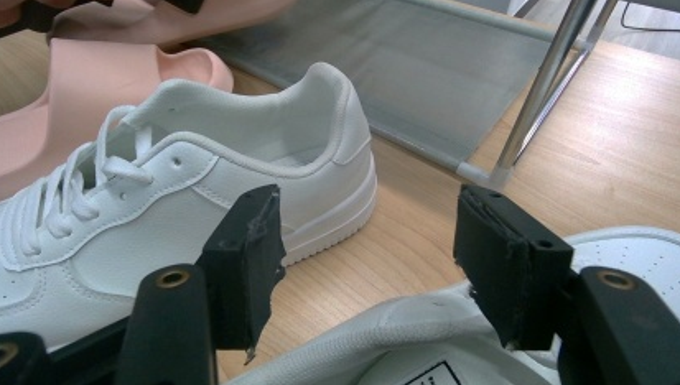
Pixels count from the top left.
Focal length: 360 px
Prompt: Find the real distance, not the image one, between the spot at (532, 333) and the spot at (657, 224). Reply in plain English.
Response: Looks like 253mm.

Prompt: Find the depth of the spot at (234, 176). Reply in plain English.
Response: It's roughly 171mm from the lens.

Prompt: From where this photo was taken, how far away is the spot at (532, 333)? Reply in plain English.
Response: It's 75mm away.

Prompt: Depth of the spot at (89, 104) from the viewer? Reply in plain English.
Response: About 259mm from the camera.

